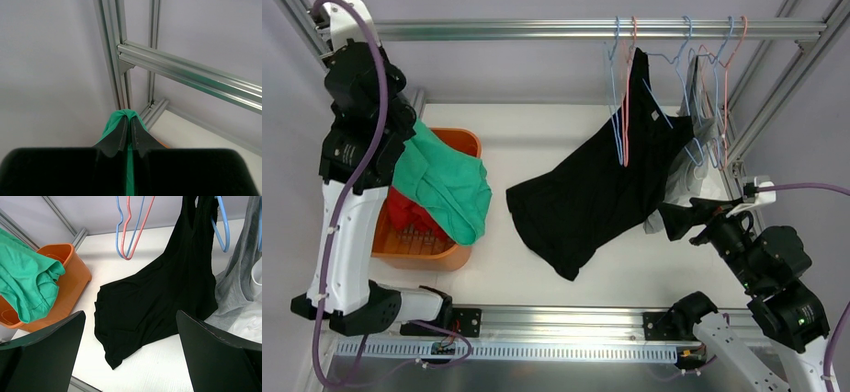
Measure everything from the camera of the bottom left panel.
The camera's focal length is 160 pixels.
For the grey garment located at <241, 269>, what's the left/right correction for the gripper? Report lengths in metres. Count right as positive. +0.194
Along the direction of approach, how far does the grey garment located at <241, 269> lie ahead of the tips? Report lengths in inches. 5.1
